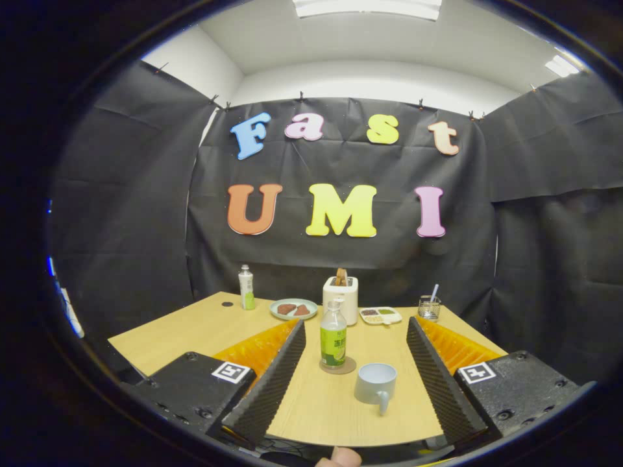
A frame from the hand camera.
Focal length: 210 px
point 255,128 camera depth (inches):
45.1
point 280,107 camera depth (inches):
44.8
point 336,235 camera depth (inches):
39.6
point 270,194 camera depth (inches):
42.8
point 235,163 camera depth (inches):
44.7
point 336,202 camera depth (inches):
40.7
